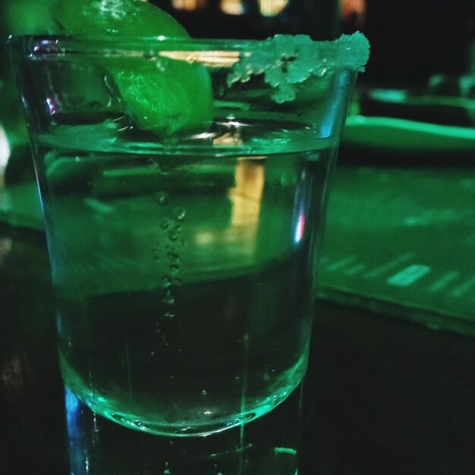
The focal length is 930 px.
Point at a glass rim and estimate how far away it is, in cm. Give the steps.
Location: (158, 44)
Opposite edges: (7, 44), (368, 50)
Span in pixels = sqrt((368 - 7)**2 + (50 - 44)**2) = 361 px
Actual span ~ 4.5 cm
Depth = focal length * actual span / span in pixels = 930 * 4.5 / 361 = 11.6 cm
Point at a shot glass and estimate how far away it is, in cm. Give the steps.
Location: (184, 215)
Opposite edges: (178, 434), (190, 39)
Span in pixels = sqrt((190 - 178)**2 + (434 - 39)**2) = 395 px
Actual span ~ 5.4 cm
Depth = focal length * actual span / span in pixels = 930 * 5.4 / 395 = 12.7 cm
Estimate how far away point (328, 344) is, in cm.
16.0
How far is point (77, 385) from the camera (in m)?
0.14
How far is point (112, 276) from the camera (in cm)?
13.1
